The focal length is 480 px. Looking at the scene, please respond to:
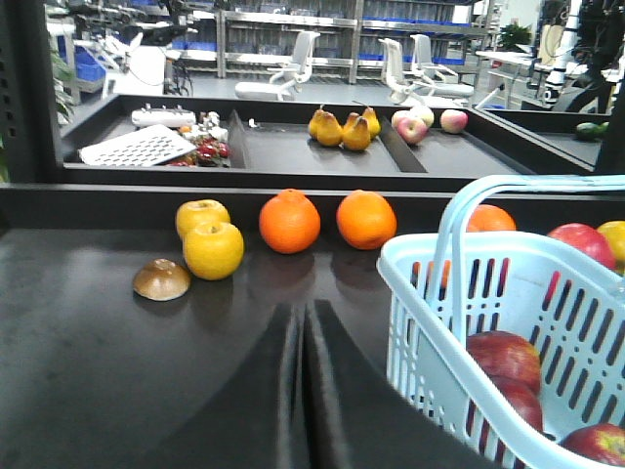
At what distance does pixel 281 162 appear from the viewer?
3.828ft

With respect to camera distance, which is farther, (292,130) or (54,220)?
(292,130)

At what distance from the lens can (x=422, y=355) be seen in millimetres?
386

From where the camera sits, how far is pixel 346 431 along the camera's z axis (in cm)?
6.6

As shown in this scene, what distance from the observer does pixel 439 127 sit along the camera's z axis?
1581 millimetres

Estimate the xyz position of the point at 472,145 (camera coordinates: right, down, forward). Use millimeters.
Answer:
(496, -206, 1423)

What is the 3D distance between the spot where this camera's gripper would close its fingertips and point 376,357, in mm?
437

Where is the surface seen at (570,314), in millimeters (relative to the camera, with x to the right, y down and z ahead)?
(248, 91, 453)

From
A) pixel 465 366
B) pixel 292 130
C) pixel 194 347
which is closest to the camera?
pixel 465 366

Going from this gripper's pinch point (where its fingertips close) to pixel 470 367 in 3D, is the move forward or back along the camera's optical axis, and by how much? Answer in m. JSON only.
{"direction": "forward", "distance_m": 0.180}

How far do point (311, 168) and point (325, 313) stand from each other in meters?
1.03

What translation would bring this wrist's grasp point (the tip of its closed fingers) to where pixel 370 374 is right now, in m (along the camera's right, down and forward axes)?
(0.012, -0.003, -0.036)

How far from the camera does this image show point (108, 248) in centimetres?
71.7

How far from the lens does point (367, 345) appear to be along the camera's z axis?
0.55 m

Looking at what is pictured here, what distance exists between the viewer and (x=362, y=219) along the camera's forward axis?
72.4 cm

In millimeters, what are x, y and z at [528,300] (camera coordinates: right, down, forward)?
(229, 86, 495)

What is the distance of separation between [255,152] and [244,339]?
752mm

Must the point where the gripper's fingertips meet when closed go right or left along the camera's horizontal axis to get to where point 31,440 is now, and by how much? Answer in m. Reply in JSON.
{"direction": "left", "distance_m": 0.223}

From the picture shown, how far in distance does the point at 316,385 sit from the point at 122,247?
693mm

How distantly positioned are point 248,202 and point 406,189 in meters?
0.32

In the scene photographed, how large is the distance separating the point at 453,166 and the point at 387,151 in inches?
7.20

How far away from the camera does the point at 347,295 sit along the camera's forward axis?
2.109 ft

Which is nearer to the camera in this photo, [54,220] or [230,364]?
[230,364]

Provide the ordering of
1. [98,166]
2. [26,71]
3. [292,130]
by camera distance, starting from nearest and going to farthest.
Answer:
[26,71] < [98,166] < [292,130]

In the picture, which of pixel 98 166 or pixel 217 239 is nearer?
pixel 217 239

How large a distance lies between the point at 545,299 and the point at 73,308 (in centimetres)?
51.6

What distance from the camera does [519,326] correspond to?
0.51 metres
